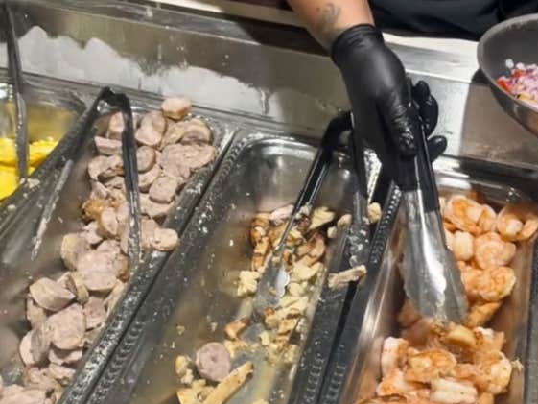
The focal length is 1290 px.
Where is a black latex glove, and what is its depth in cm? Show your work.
Pixel: (385, 97)
Edges: (350, 28), (413, 154)
Size in pixels = √((413 − 350)² + (154 − 28)²) = 141 px
Actual size ≈ 12.5 cm
Depth = focal length × actual size ÷ size in pixels = 1290 × 12.5 ÷ 141 = 114.4 cm
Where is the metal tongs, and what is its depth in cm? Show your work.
Pixel: (427, 241)
Edges: (411, 103), (440, 321)
Size in pixels = √((440 − 411)² + (321 − 103)²) = 220 px
Actual size ≈ 19.0 cm
Depth = focal length × actual size ÷ size in pixels = 1290 × 19.0 ÷ 220 = 111.4 cm
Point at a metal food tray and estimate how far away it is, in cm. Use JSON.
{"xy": [364, 378], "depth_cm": 109.1}
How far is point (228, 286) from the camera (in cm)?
121.9
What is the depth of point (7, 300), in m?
1.139
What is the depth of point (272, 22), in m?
1.309
